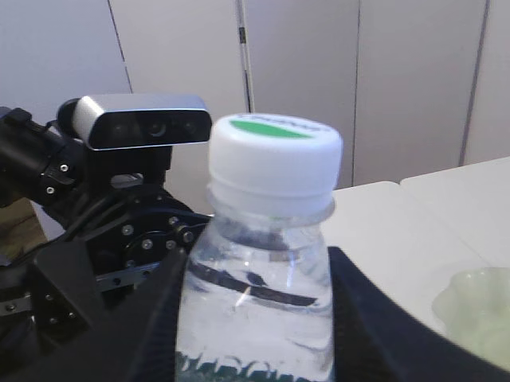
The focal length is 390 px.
The depth of the white cap at pixel (275, 155) is 8.5 cm.
Seen from the camera, the point at (495, 339) lies at a depth of 52.0 cm.
Between the point at (87, 91) and the point at (408, 200), the nearer to the camera turns out to be the point at (408, 200).
The distance separating the point at (495, 339) and the white cap at pixel (275, 155) is roughly 57.9 cm.
In terms of distance to the camera, between the point at (54, 72) and the point at (281, 223) the larger belongs to the point at (54, 72).
The camera sees the point at (241, 287) at a depth of 9.2 cm.
In this image, the depth of the point at (321, 326) is roughly 9.3 cm.
